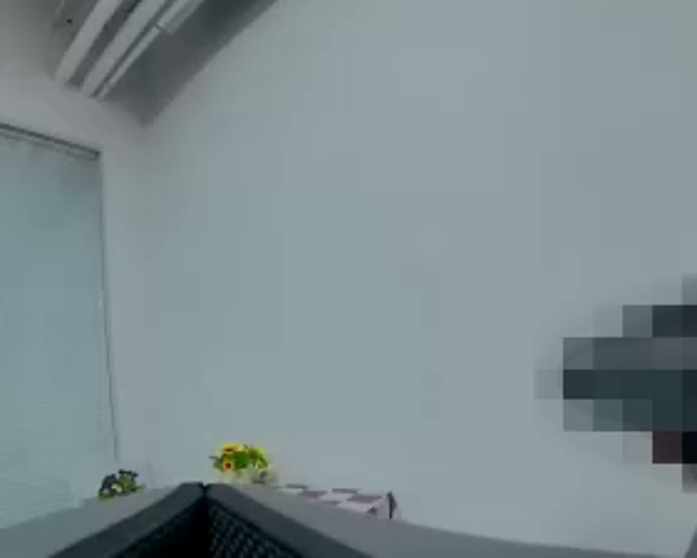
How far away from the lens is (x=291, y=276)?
3.986ft

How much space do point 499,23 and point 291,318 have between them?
3.542ft

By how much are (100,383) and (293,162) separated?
3.760 ft

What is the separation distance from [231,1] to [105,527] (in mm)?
2082

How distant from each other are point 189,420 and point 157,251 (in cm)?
77.2

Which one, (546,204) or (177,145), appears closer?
(546,204)

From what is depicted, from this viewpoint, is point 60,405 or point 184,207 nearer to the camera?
point 60,405

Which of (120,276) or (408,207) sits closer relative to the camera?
(408,207)

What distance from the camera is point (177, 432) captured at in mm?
1324

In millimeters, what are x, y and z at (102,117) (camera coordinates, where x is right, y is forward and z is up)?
(-1180, 1557, 874)

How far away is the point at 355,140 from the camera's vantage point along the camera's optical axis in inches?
46.52

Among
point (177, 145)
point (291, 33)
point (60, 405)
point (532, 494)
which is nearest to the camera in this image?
point (532, 494)

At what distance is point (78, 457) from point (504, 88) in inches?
72.86

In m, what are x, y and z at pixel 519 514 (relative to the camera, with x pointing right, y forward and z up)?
(0.452, 0.847, -0.545)

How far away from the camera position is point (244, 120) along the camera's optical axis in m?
1.400

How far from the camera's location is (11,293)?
990mm

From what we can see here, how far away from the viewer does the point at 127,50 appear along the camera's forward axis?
1415 millimetres

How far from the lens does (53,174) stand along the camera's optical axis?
4.153 ft

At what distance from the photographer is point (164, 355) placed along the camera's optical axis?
55.58 inches

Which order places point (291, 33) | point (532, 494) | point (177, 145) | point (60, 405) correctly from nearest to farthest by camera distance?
1. point (532, 494)
2. point (60, 405)
3. point (291, 33)
4. point (177, 145)

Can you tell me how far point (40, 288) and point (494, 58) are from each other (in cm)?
171.3

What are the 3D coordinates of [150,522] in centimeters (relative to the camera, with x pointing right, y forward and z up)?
(-4.4, 7.1, -6.0)

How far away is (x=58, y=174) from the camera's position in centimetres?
128.6
